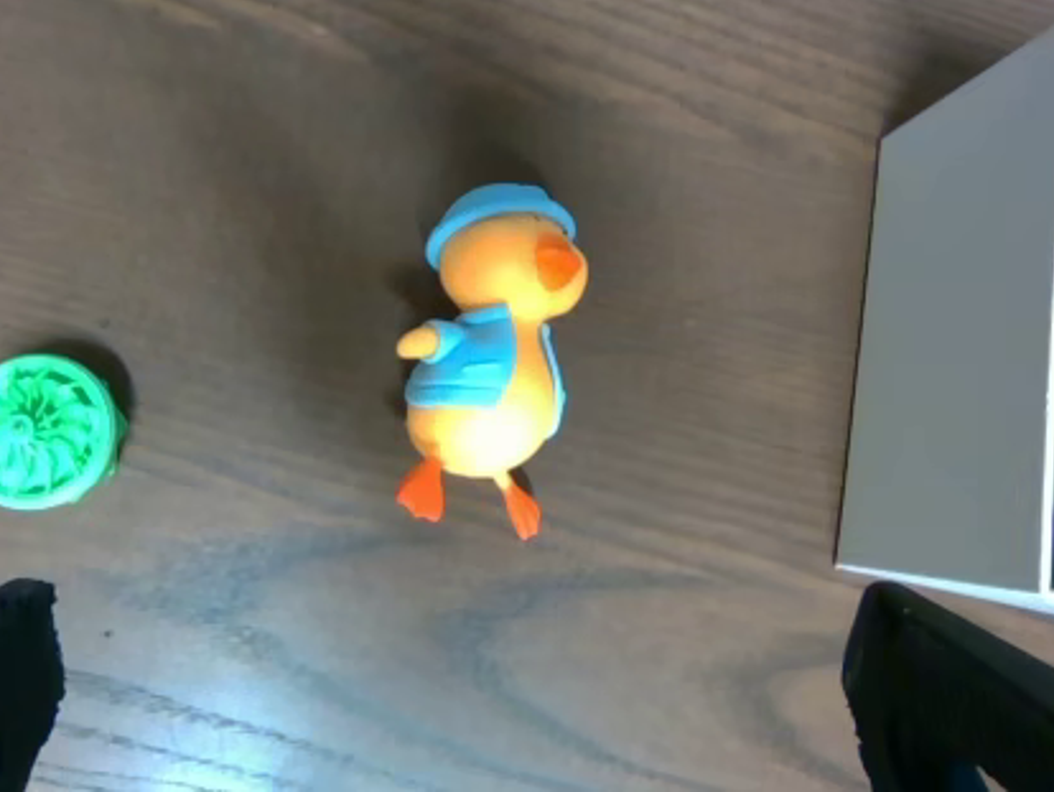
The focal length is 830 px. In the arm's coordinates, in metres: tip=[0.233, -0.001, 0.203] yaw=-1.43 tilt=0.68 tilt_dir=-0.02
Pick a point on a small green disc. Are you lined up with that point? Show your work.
Small green disc: at (36, 418)
Going straight down, the gripper lands at: (360, 549)
Offset right in the image ≈ -0.110 m
Offset up in the image ≈ 0.042 m
Image right, in the arm's axes = (cos(yaw), sin(yaw)) = (cos(-1.43), sin(-1.43)) = (0.140, -0.990)
Image up, in the arm's axes = (-sin(yaw), cos(yaw)) = (0.990, 0.140)
Move = offset right * image right + offset up * image up = -0.110 * (0.140, -0.990) + 0.042 * (0.990, 0.140) = (0.026, 0.115) m
Goal = tip + move = (0.233, -0.001) + (0.026, 0.115) = (0.259, 0.114) m
Length of the move = sqrt(0.026^2 + 0.115^2) = 0.118 m
Lined up (within 0.02 m)? 0.118 >= 0.02, so no
